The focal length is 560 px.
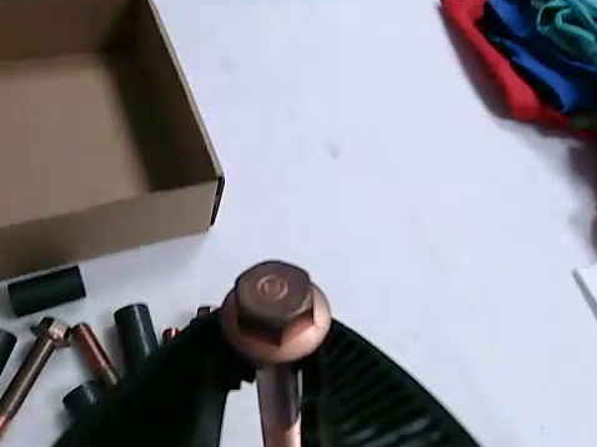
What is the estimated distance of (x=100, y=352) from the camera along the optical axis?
292mm

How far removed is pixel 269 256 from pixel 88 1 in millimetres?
212

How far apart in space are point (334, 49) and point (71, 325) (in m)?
0.296

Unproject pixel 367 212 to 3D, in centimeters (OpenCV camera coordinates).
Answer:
(4.7, -0.7, 38.4)

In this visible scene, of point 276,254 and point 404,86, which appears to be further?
point 404,86

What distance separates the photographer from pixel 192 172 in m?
0.351

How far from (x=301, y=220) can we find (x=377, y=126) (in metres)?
0.110

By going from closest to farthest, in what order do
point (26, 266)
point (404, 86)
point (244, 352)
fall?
point (244, 352) < point (26, 266) < point (404, 86)

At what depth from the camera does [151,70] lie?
0.397 metres

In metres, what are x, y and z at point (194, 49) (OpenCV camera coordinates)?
(-0.079, -0.132, 0.430)

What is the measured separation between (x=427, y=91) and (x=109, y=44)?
9.77 inches

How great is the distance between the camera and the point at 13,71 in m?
0.379

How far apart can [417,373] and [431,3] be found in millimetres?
352

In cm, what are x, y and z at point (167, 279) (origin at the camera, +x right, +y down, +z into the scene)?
(-7.5, 3.2, 32.6)

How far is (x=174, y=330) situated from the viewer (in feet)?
1.006

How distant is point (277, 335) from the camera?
11.1 cm

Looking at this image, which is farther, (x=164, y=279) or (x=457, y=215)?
(x=457, y=215)

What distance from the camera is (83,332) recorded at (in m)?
0.293

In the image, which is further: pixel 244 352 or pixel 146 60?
pixel 146 60

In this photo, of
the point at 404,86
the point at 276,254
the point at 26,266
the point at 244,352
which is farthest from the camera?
the point at 404,86

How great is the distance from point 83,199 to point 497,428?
0.278 meters

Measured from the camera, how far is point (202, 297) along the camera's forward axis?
1.065 feet

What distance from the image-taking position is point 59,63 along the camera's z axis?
0.393 metres
